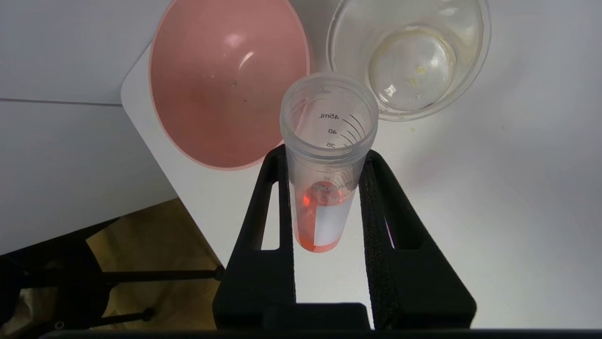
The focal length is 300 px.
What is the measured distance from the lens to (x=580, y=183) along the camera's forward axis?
0.22 m

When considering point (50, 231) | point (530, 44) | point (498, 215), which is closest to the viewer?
point (530, 44)

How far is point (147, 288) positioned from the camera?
1568 millimetres

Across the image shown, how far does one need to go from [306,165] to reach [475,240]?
0.22m

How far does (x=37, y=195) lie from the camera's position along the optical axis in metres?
0.46

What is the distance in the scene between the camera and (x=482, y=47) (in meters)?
0.23

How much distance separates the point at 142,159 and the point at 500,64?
581 millimetres

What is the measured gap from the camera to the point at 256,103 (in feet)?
0.99

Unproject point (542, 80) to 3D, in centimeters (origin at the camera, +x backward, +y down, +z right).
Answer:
(-22.0, -6.4, 17.9)

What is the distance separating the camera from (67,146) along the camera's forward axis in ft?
1.35

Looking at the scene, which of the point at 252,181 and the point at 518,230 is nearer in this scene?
the point at 518,230

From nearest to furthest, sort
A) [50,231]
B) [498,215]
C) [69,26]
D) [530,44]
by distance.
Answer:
1. [530,44]
2. [498,215]
3. [69,26]
4. [50,231]

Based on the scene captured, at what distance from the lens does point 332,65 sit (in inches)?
10.95

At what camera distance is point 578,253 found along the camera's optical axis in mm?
226

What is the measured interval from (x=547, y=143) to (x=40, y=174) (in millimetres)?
582

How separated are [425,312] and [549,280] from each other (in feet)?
0.82

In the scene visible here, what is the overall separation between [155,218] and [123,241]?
0.29 metres

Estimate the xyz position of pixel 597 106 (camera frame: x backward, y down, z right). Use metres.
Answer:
(-0.211, -0.042, 0.209)

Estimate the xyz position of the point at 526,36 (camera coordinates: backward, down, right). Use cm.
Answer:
(-22.0, -9.6, 16.7)

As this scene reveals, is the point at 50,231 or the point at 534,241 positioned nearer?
the point at 534,241

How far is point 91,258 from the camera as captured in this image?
0.97m

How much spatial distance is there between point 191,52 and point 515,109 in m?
0.28

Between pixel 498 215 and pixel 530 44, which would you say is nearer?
pixel 530 44
